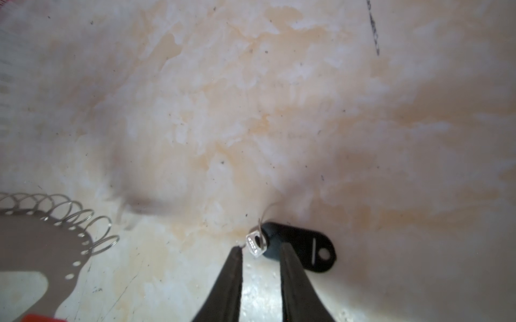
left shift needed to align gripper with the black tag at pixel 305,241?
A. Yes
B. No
B

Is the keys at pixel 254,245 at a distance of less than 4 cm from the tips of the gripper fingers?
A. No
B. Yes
B

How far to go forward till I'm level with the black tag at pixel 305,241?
0.015 m

